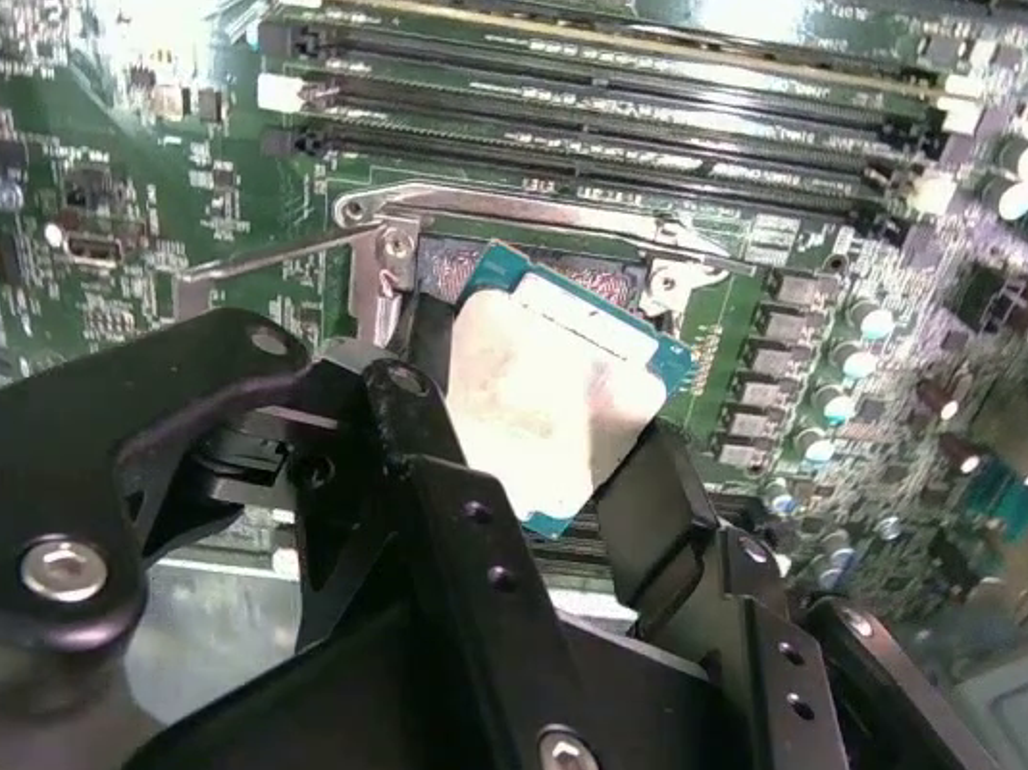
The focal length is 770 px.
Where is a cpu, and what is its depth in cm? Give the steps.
Pixel: (549, 389)
Opposite edges: (451, 346), (629, 451)
Span in pixels = √((629 - 451)² + (451 - 346)²) = 207 px
Physical span ≈ 4.1 cm
Distance = focal length × physical span / span in pixels = 770 × 4.1 / 207 = 15.3 cm
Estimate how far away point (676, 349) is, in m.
0.144
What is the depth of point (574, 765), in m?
0.064
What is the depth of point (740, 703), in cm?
8.7
